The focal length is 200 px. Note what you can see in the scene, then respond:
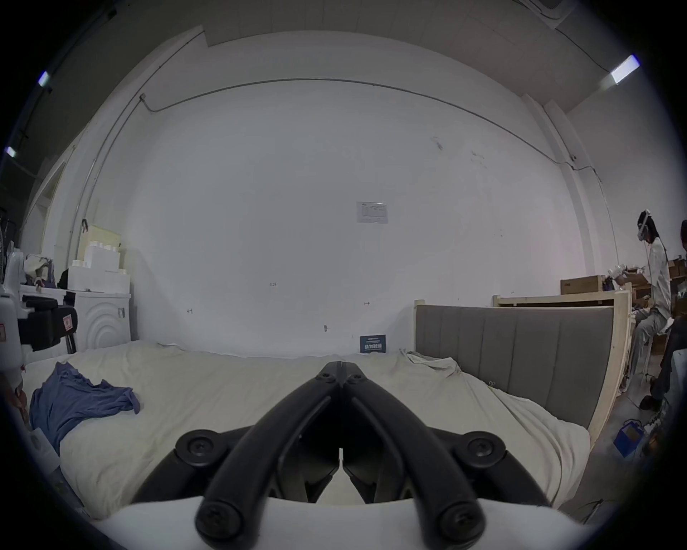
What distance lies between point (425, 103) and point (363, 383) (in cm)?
276.3

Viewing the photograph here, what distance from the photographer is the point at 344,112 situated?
4.899 ft

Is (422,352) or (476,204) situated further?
(476,204)

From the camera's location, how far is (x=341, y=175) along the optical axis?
4.631 ft

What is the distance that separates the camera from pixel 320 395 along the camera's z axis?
7.5 cm

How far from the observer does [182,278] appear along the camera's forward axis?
1.18 m

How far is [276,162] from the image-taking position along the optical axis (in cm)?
135.1

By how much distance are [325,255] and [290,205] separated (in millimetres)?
437

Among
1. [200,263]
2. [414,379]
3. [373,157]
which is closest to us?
[414,379]

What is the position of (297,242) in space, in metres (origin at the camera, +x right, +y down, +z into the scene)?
(-0.307, -0.216, 1.315)

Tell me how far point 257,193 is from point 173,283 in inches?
36.47

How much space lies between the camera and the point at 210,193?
125.6cm

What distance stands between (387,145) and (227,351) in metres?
2.03

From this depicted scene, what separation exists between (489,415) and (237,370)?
1.04m

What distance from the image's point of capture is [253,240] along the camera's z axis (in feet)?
4.18

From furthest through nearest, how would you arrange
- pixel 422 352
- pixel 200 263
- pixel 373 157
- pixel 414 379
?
1. pixel 373 157
2. pixel 200 263
3. pixel 422 352
4. pixel 414 379

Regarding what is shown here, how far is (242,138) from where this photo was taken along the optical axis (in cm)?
132.8

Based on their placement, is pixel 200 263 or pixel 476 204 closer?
pixel 200 263

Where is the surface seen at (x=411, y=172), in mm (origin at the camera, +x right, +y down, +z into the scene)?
(563, -853, 1499)

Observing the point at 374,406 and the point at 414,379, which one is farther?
the point at 414,379

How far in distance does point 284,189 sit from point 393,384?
4.494ft

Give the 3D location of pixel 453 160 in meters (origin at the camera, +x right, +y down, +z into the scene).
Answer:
(1.076, -1.122, 1.591)

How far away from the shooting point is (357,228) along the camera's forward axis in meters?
1.38
